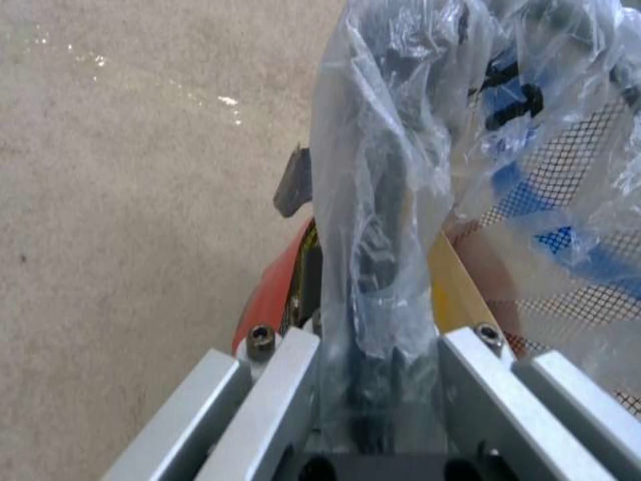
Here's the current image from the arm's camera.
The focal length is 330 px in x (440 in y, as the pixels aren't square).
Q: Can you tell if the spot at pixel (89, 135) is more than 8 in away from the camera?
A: Yep.
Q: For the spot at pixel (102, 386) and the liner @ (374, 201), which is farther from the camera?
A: I think the spot at pixel (102, 386).
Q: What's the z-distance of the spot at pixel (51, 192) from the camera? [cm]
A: The spot at pixel (51, 192) sits about 40.6 cm away.
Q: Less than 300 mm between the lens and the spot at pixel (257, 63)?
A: Nope.
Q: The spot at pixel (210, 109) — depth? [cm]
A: 53.0 cm, roughly.
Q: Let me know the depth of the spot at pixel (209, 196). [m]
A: Roughly 0.473 m.
